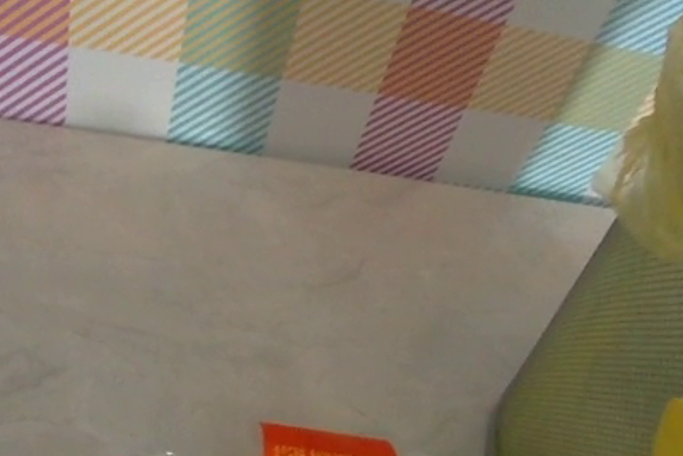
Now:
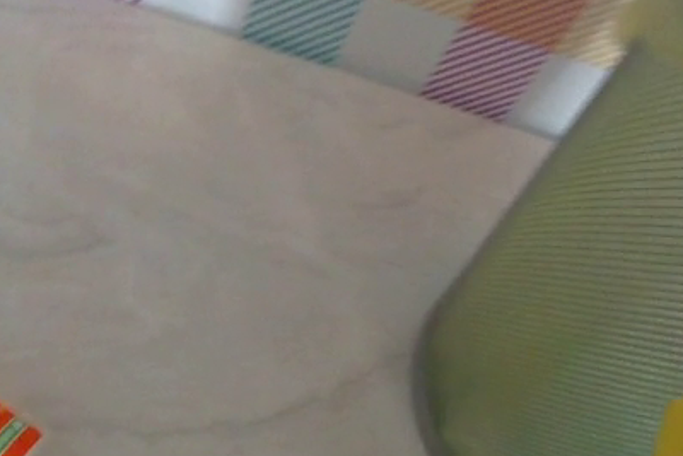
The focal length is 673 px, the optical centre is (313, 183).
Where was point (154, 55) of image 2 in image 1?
[83, 174]
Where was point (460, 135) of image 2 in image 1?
[394, 200]
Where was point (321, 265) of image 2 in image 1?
[278, 354]
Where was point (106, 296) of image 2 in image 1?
[64, 428]
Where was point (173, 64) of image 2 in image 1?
[103, 179]
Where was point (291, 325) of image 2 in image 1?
[256, 422]
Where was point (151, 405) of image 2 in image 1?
out of view
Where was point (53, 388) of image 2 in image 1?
out of view
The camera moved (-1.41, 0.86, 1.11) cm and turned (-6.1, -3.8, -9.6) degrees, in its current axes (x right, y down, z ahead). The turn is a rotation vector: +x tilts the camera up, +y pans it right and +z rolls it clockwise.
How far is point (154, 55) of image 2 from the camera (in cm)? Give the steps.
In image 1: (83, 174)
Lens distortion: small
Without the rotation = (83, 174) rotated by (6.1, 3.8, 9.6) degrees = (140, 69)
Parallax in x = 140 − 154 = -14 px
Pixels from centre = 140 − 313 = -173 px
Depth = (focal length × move right − pixels from centre × move ahead) ÷ parallax = (673 × (-1.41) − (-173) × 1.11) ÷ (-14) = (-948.93 − (-192.03)) ÷ (-14) = -756.9 ÷ (-14) = 54.1 cm
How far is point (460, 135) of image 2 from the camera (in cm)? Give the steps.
In image 1: (394, 200)
Lens distortion: small
Without the rotation = (394, 200) rotated by (6.1, 3.8, 9.6) degrees = (442, 146)
Parallax in x = 442 − 460 = -18 px
Pixels from centre = 442 − 313 = 129 px
Depth = (focal length × move right − pixels from centre × move ahead) ÷ parallax = (673 × (-1.41) − 129 × 1.11) ÷ (-18) = (-948.93 − 143.19) ÷ (-18) = -1092.12 ÷ (-18) = 60.7 cm
